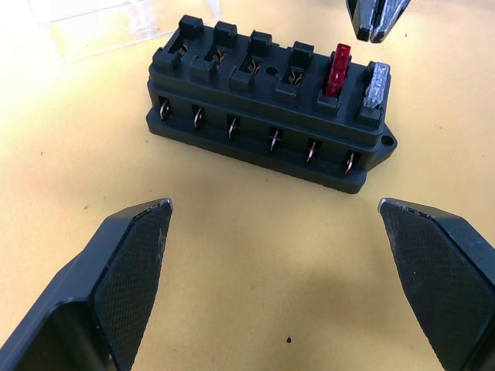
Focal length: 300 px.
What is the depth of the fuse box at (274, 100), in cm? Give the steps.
Real size ≈ 4.9 cm
Edges: (255, 164), (291, 47)
Size in pixels = √((291 − 255)² + (164 − 47)²) = 122 px
Distance from the camera = focal length × real size / size in pixels = 300 × 4.9 / 122 = 12.0 cm
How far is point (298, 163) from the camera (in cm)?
12.1
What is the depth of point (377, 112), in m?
0.105
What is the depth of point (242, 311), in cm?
9.8
